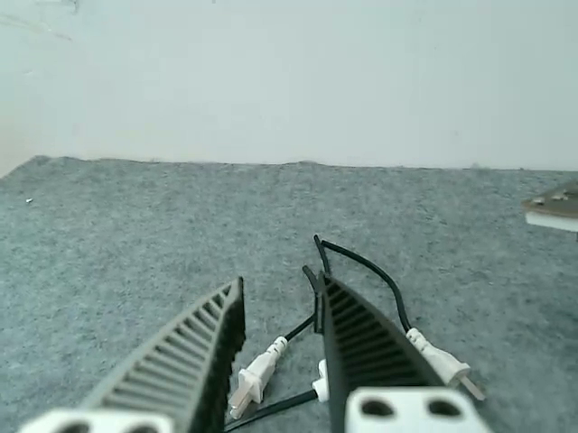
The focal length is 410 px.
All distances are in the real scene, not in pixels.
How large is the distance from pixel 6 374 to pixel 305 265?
21.5 cm

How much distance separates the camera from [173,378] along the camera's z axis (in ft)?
0.28

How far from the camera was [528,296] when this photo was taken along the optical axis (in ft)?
0.93

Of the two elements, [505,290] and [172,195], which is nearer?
[505,290]

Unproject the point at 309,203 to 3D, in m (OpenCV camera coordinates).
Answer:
(0.020, -0.015, 0.407)

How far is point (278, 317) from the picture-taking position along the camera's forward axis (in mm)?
285

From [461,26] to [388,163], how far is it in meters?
0.15

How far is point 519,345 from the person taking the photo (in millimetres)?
252

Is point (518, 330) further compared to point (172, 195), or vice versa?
point (172, 195)

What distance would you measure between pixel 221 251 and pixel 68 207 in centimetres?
19.4

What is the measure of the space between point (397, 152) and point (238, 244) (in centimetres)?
21.4

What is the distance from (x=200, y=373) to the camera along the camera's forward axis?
0.09 m

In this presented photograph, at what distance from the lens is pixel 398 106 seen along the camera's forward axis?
1.394ft

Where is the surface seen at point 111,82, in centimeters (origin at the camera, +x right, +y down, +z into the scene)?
(-20.1, -15.4, 46.6)

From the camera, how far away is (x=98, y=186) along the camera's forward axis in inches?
18.31

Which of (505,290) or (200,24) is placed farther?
(200,24)

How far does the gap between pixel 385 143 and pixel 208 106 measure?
20.3cm

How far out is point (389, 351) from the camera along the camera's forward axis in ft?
0.31

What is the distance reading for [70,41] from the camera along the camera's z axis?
0.45 m

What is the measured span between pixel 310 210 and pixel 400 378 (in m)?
0.31

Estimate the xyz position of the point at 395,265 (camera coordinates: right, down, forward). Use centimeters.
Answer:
(8.3, 3.7, 32.1)

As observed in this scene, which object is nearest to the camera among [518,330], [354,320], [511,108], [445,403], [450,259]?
[445,403]

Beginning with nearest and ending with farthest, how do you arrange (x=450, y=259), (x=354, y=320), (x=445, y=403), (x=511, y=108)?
(x=445, y=403) → (x=354, y=320) → (x=450, y=259) → (x=511, y=108)
